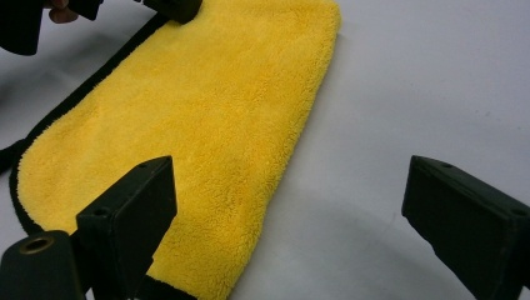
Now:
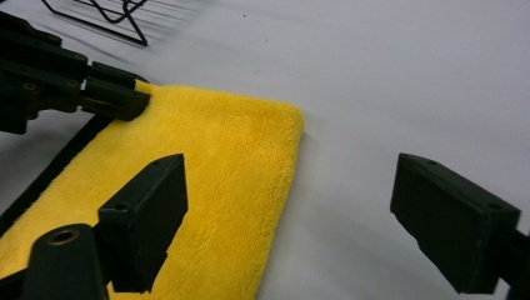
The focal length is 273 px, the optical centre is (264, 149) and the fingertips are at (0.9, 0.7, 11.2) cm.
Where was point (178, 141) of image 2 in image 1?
[230, 33]
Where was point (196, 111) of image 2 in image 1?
[246, 11]
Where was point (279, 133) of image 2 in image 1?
[321, 22]
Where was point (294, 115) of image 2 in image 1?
[334, 8]
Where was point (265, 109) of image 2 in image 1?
[309, 4]
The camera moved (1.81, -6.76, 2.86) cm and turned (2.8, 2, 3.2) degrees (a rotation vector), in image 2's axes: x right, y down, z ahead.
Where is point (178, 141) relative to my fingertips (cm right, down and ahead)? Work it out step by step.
Match in image 1: (230, 33)
Lens distortion: small
With the camera's turn undone = (230, 33) rotated by (-2.8, -2, -3.2) degrees = (215, 50)
Shift in y = 50 - 141 = -91 px
Pixels from centre = 50 - 149 = -99 px
Depth = (focal length × move down - pixels from centre × move ahead) / shift = (273 × (-6.76) - (-99) × 2.86) / (-91) = (-1845.48 - (-283.14)) / (-91) = -1562.34 / (-91) = 17.2 cm
Right of the camera = (x - centre x) × depth / focal length = (178 - 264) × 17.2 / 273 = -5.4 cm
Down from the camera = (y - centre y) × depth / focal length = (141 - 149) × 17.2 / 273 = -0.5 cm
From the fingertips = (right, down, depth) - fingertips = (-5.4, -0.5, 17.2) - (0.9, 0.7, 11.2) = (-6.3, -1.2, 6.0) cm
If I closed now, would that point be between the fingertips? no
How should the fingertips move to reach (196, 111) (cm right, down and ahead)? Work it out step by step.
Match in image 1: (246, 11)
Lens distortion: small
With the camera's turn undone = (246, 11) rotated by (-2.8, -2, -3.2) degrees = (230, 28)
Shift in y = 28 - 111 = -83 px
Pixels from centre = 28 - 149 = -121 px
Depth = (focal length × move down - pixels from centre × move ahead) / shift = (273 × (-6.76) - (-121) × 2.86) / (-83) = (-1845.48 - (-346.06)) / (-83) = -1499.42 / (-83) = 18.1 cm
Right of the camera = (x - centre x) × depth / focal length = (196 - 264) × 18.1 / 273 = -4.5 cm
Down from the camera = (y - centre y) × depth / focal length = (111 - 149) × 18.1 / 273 = -2.5 cm
From the fingertips = (right, down, depth) - fingertips = (-4.5, -2.5, 18.1) - (0.9, 0.7, 11.2) = (-5.4, -3.2, 6.9) cm
If I closed now, would that point be between the fingertips? no
